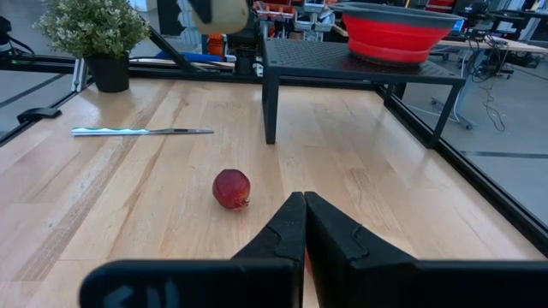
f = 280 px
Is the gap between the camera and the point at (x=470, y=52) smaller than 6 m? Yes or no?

Yes.

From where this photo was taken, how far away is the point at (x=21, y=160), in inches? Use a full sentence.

From the lens, the point at (x=21, y=160) is about 15.3 in away.

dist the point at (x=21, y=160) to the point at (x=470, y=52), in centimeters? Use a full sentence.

Between the point at (x=21, y=160) and the point at (x=470, y=52), the distance is 332.4 cm.

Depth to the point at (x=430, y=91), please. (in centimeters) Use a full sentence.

The estimated depth of the point at (x=430, y=91) from the camera is 347.5 cm.

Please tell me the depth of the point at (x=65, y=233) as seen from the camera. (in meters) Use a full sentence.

Along the camera's viewing axis, the point at (x=65, y=233) is 0.293 m out.

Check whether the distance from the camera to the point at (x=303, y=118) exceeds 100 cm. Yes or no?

No.

